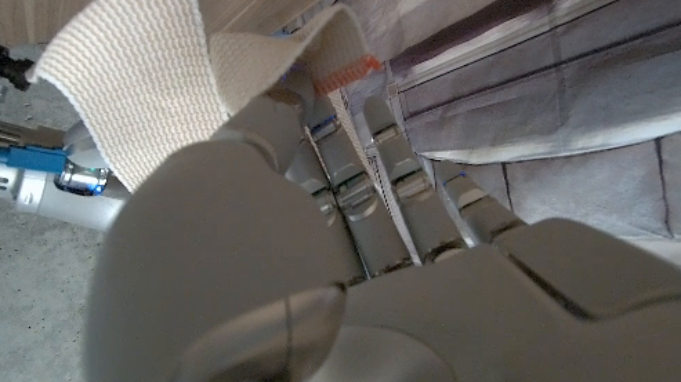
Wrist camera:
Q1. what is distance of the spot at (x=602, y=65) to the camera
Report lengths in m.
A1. In this image, the depth of the spot at (x=602, y=65) is roughly 0.407 meters.

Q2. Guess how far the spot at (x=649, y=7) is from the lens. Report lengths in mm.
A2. The range from the camera to the spot at (x=649, y=7) is 365 millimeters.

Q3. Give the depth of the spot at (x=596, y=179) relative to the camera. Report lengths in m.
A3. From where the picture was taken, the spot at (x=596, y=179) is about 0.453 meters away.

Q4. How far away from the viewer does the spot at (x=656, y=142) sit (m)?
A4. In camera coordinates, the spot at (x=656, y=142) has a depth of 0.394 meters.

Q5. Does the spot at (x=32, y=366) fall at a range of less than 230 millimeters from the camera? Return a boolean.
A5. False

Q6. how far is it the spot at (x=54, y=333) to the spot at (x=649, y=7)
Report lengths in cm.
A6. As the crow flies, the spot at (x=54, y=333) to the spot at (x=649, y=7) is 101.9 centimeters.

